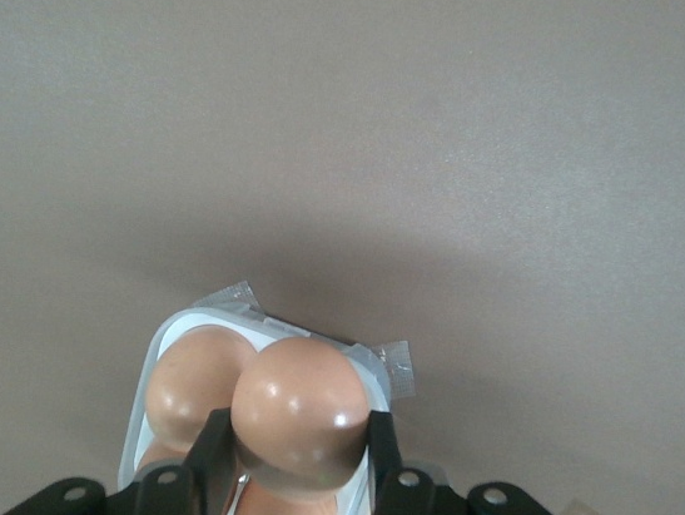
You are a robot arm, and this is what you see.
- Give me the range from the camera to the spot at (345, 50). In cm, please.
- 21.2 centimeters
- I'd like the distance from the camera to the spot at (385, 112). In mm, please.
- 211 millimeters
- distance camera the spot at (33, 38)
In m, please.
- 0.236 meters
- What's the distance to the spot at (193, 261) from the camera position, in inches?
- 9.0 inches
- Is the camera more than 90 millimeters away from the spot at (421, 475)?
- yes
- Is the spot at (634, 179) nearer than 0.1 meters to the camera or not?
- no
